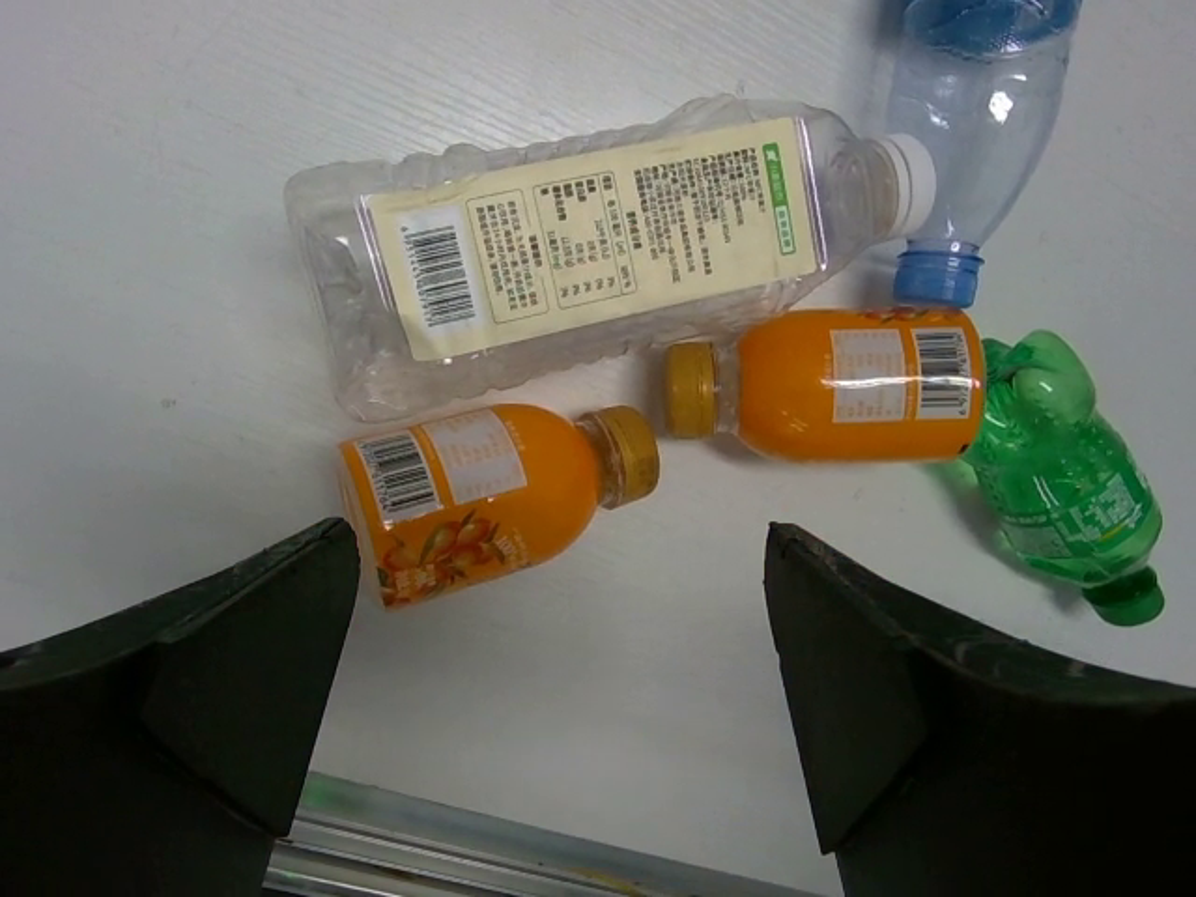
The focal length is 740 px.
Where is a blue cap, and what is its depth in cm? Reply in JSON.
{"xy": [931, 275], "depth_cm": 29.7}
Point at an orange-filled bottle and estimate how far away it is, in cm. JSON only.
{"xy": [462, 499], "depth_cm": 24.4}
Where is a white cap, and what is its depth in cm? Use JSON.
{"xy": [911, 159], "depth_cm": 27.1}
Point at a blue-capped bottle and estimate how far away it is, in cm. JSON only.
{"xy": [982, 64], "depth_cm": 27.9}
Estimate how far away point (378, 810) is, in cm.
33.1
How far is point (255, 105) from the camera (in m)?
0.274
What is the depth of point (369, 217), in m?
0.213
